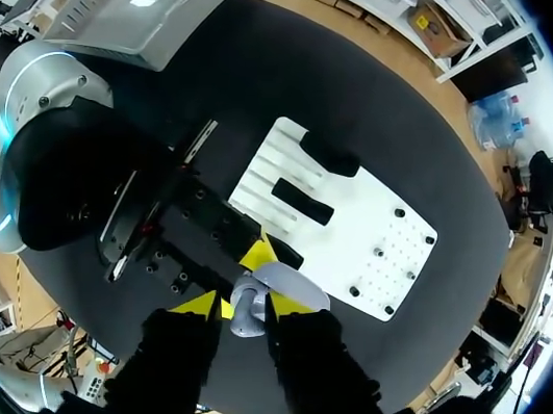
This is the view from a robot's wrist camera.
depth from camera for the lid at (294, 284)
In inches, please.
I'd say 4 in.
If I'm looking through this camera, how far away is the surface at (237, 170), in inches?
The camera is 10 in from the surface at (237, 170).
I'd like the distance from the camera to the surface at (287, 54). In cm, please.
25 cm or so.
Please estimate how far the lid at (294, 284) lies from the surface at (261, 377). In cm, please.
Looks like 29 cm.
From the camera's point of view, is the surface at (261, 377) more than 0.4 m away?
No.
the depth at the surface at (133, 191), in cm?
10 cm, roughly.
